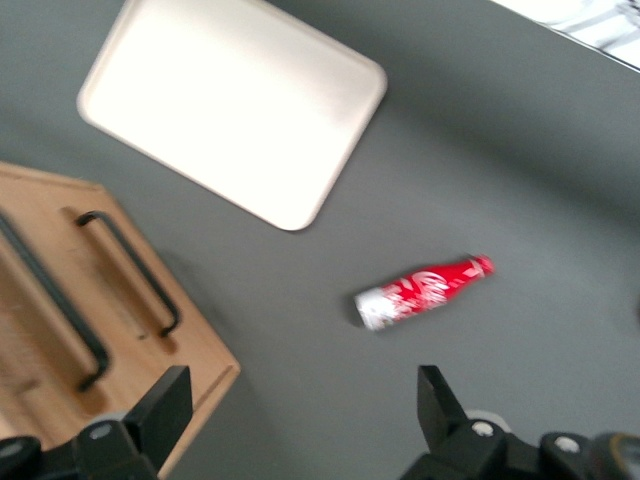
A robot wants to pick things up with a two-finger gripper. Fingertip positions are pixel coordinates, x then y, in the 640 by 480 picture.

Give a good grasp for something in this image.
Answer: [[415, 264], [432, 310]]

